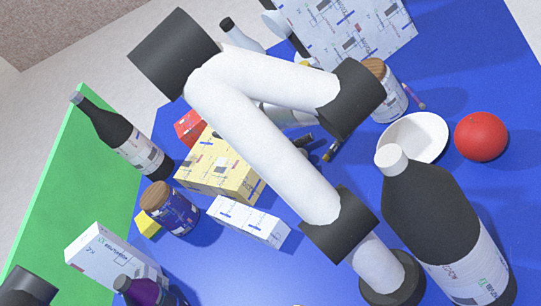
Query: Length of the straight line joining the bottle near (126, 139) and the box near (105, 256)?
Result: About 12.4 inches.
Query: What distance is the box near (105, 256) from the camera at?
Result: Its depth is about 41.1 inches.
Query: At what distance from the camera does pixel (168, 217) appear?
Result: Depth: 44.0 inches.
Query: Tell me the distance from the viewpoint to the bottle near (126, 139).
Result: That's 49.5 inches.
Query: The jar near (169, 208) is how far from the camera?
Result: It's 43.7 inches away.
Query: From where the camera stands, is pixel (208, 262) or pixel (491, 222) closer?
Result: It's pixel (491, 222).
